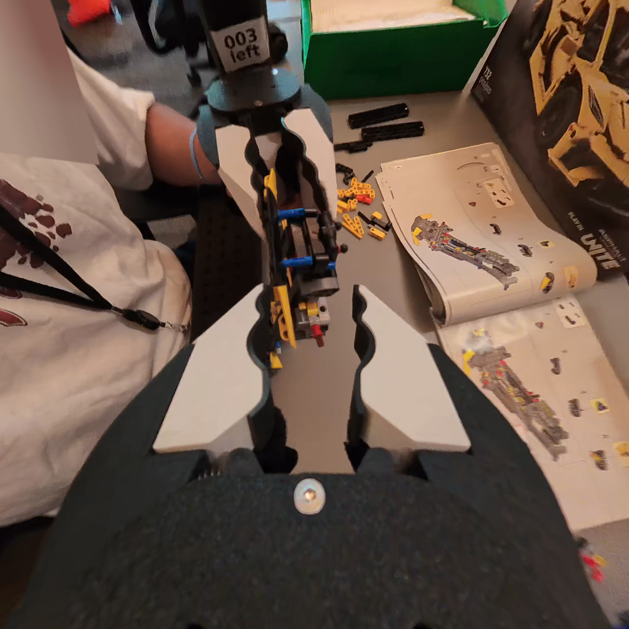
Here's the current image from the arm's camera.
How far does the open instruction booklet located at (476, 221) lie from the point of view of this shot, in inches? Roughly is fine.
15
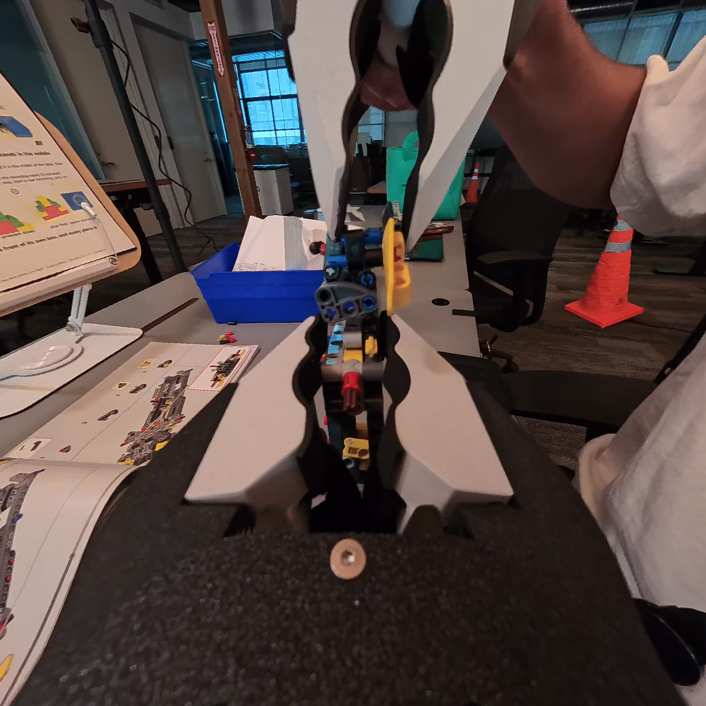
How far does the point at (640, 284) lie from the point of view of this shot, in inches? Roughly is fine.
93
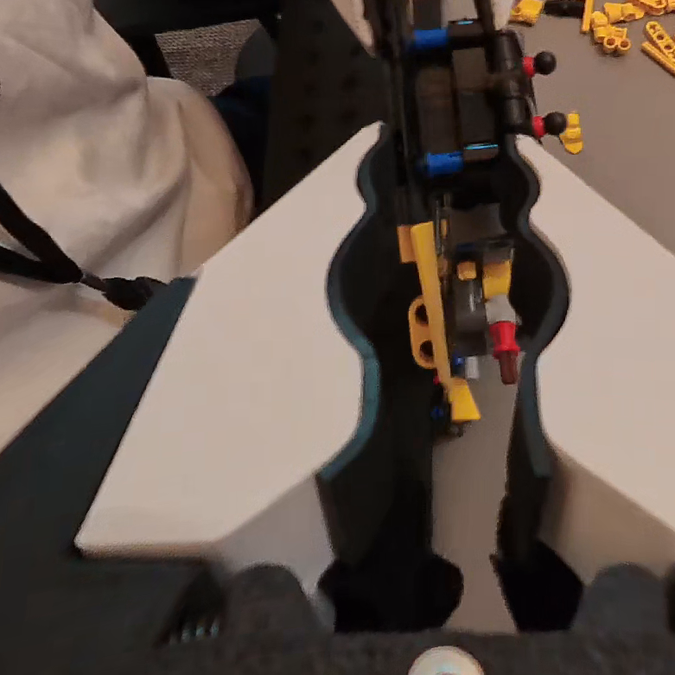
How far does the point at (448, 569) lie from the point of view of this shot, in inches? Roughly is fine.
14
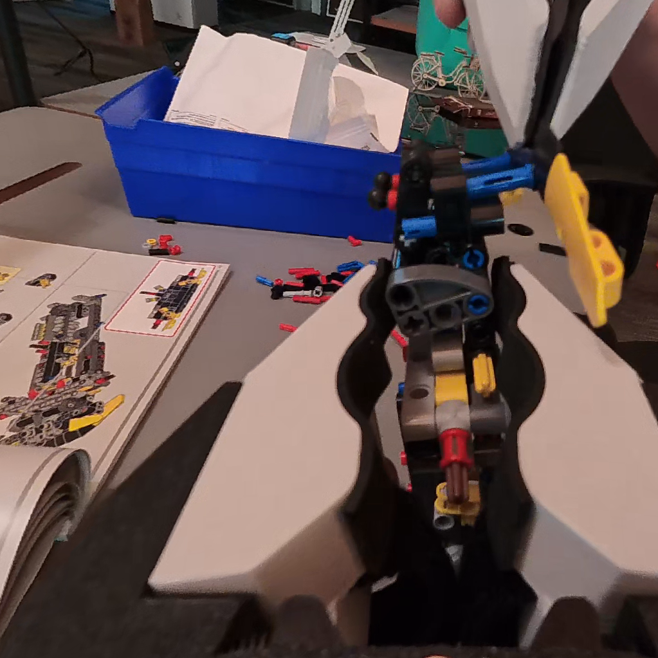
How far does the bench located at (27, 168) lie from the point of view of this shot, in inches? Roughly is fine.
26
